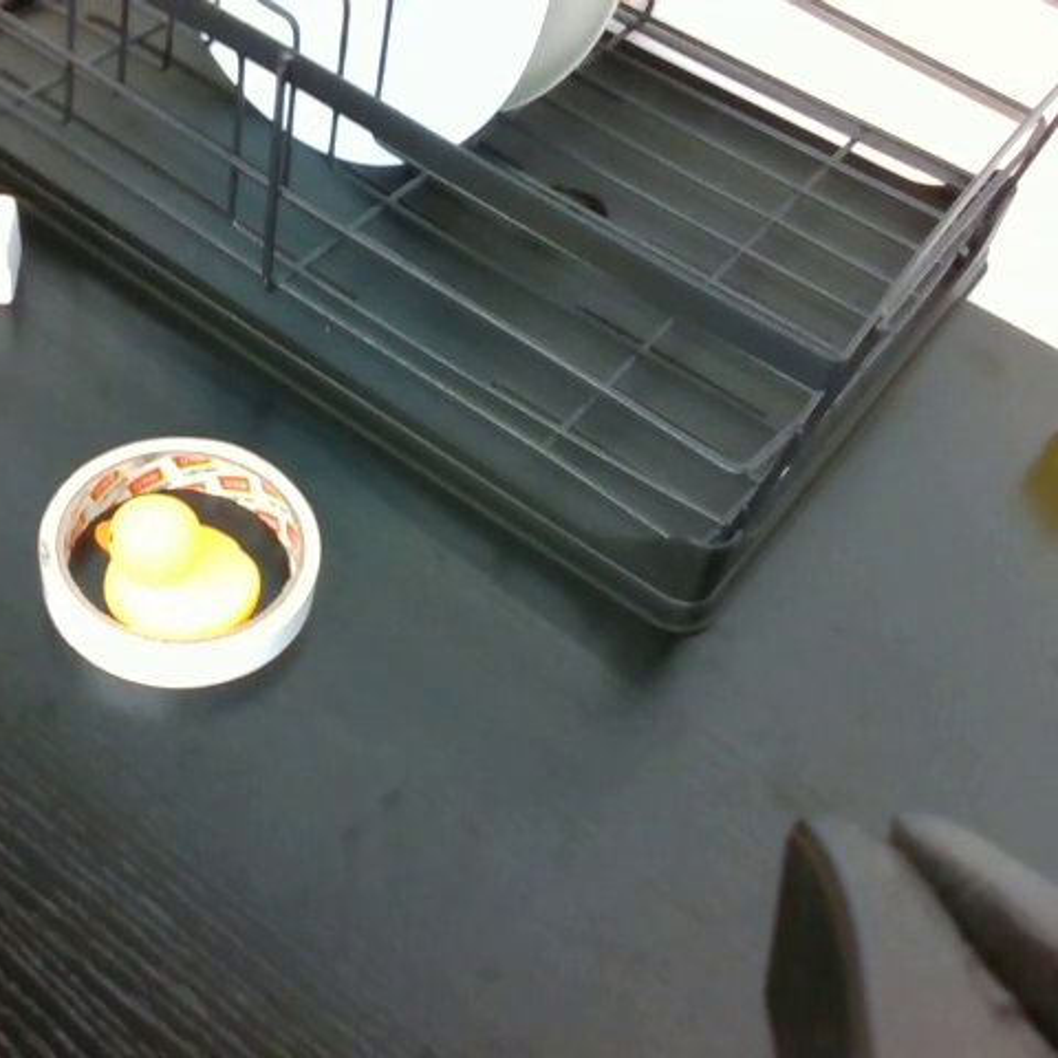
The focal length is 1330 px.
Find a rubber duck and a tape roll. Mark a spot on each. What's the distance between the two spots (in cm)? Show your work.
Rubber duck: pixel (179, 583), depth ≈ 43.3 cm
Tape roll: pixel (199, 463), depth ≈ 48.3 cm
Gap in the image plane ≈ 4.2 cm
Depth gap = 48.3 − 43.3 = 5.0 cm
Total distance = √(gap in the image plane² + depth gap²) = √(4.2² + 5.0²) = 6.5 cm
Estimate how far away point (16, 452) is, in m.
0.490
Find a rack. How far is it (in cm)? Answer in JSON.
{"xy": [620, 314], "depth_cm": 57.0}
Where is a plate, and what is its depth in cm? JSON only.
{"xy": [457, 54], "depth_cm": 58.2}
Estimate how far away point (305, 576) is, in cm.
45.0
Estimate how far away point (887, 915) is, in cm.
9.6
